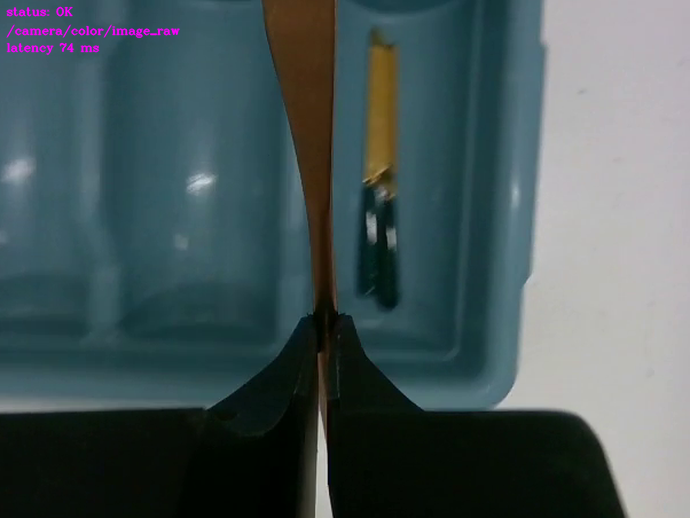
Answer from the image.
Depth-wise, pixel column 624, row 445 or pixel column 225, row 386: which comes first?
Pixel column 225, row 386.
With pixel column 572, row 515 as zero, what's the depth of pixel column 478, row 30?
Approximately 10.1 inches.
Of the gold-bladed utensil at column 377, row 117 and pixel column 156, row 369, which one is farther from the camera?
The gold-bladed utensil at column 377, row 117.
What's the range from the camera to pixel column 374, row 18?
Approximately 13.0 inches.
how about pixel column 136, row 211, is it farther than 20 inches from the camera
No.
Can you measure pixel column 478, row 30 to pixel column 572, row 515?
Approximately 12.2 inches.
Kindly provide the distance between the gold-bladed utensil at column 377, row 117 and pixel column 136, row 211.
Approximately 7.1 inches.
